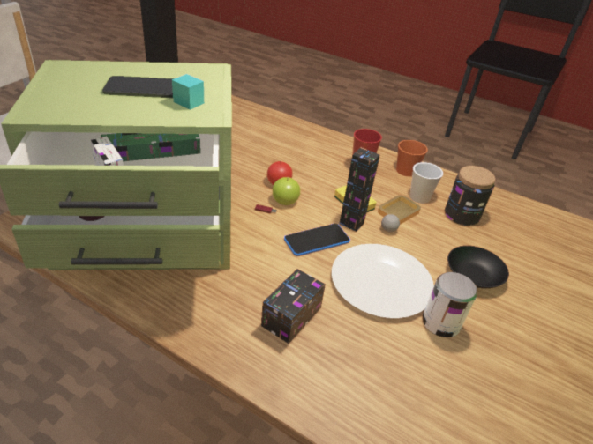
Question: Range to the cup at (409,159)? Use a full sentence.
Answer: The cup at (409,159) lies at roughly 1.354 m from the camera.

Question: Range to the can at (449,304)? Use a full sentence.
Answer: The can at (449,304) lies at roughly 0.920 m from the camera.

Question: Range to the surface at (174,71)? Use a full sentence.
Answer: The surface at (174,71) lies at roughly 0.996 m from the camera.

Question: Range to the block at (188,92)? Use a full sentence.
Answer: The block at (188,92) lies at roughly 0.857 m from the camera.

